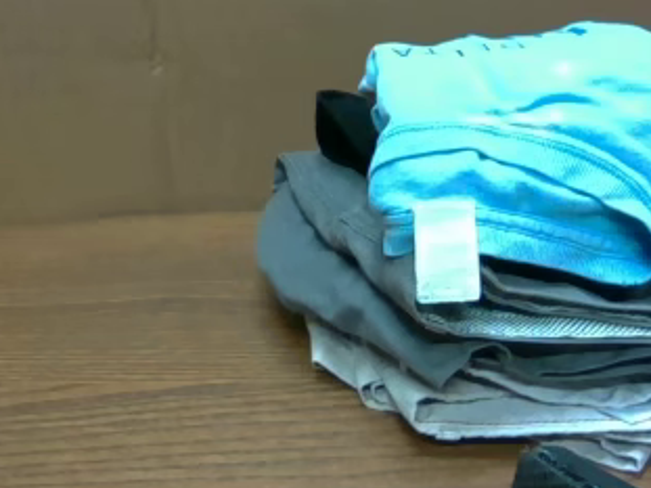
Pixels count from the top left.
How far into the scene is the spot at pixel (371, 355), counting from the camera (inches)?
It's roughly 15.1in from the lens.
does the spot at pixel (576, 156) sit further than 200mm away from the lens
Yes
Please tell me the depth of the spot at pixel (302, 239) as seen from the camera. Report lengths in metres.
Roughly 0.445m.
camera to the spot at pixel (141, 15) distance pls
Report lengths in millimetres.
The depth is 553mm.
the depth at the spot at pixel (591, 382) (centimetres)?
Roughly 35.3cm.
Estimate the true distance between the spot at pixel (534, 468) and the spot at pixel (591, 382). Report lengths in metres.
Looks like 0.275m.
